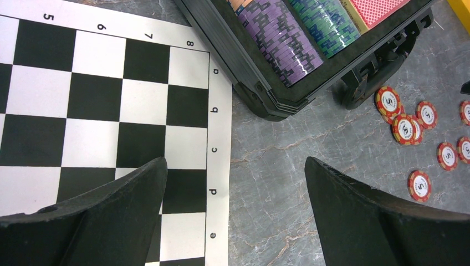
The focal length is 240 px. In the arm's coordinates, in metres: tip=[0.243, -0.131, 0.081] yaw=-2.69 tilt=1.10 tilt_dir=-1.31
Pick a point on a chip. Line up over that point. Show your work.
Chip: at (448, 160)
Spot straight below the gripper: (209, 168)
Offset right in the picture: about 0.338 m
Offset up in the picture: about 0.012 m
Picture right, in the arm's axes = (cos(yaw), sin(yaw)) = (cos(-2.69), sin(-2.69)) = (-0.900, -0.436)
Picture up, in the arm's axes = (-sin(yaw), cos(yaw)) = (0.436, -0.900)
Move = offset right * picture right + offset up * picture up = 0.338 * (-0.900, -0.436) + 0.012 * (0.436, -0.900) = (-0.299, -0.158) m
Goal = tip + move = (0.243, -0.131) + (-0.299, -0.158) = (-0.056, -0.289) m
Length of the move = sqrt((-0.299)^2 + (-0.158)^2) = 0.338 m
Lined up before the move (within 0.02 m)? 0.338 >= 0.02, so no
